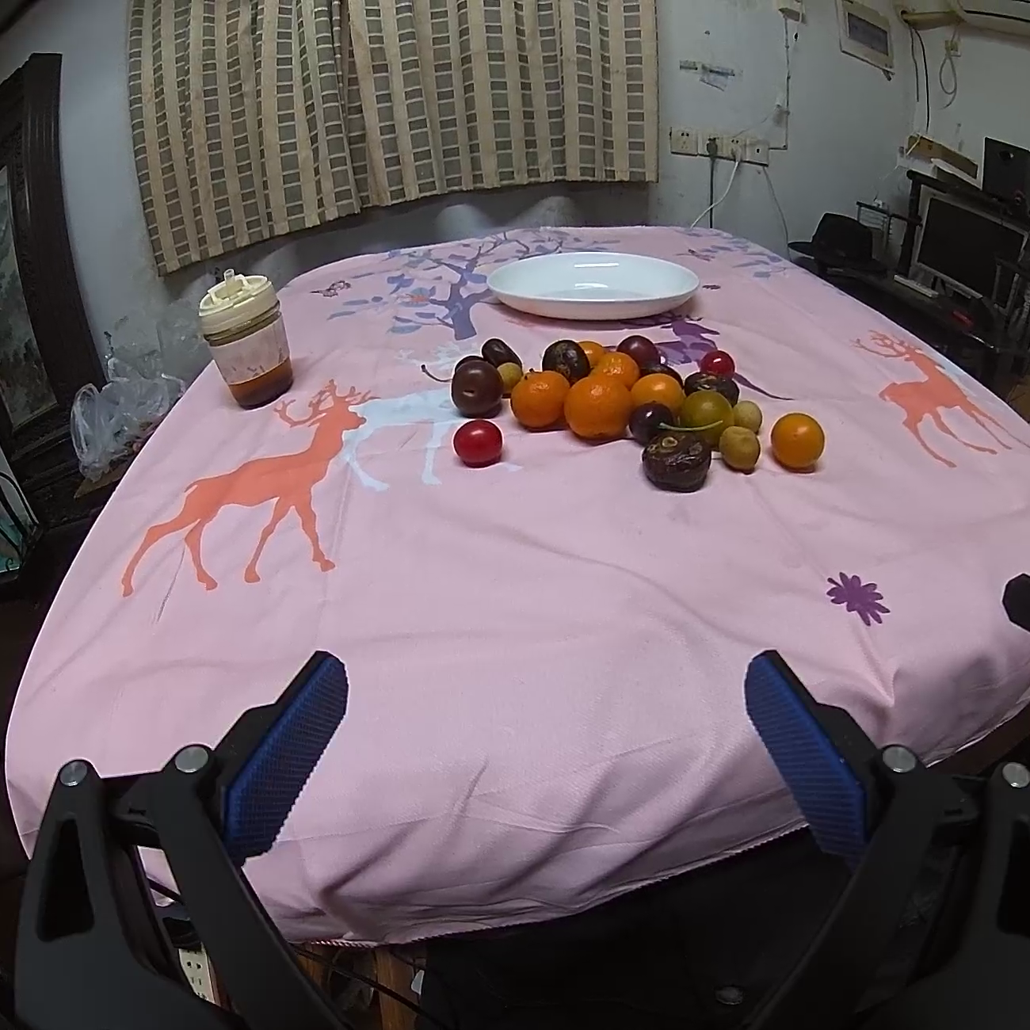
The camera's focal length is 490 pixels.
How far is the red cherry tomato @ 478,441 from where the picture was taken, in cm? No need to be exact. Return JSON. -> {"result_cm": 30}
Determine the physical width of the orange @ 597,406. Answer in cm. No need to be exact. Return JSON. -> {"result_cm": 4}
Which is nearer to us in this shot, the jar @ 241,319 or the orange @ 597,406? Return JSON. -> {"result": "orange"}
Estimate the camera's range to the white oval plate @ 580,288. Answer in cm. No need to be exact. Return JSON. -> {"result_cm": 58}
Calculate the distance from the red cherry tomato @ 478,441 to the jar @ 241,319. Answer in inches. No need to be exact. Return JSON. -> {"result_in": 11}
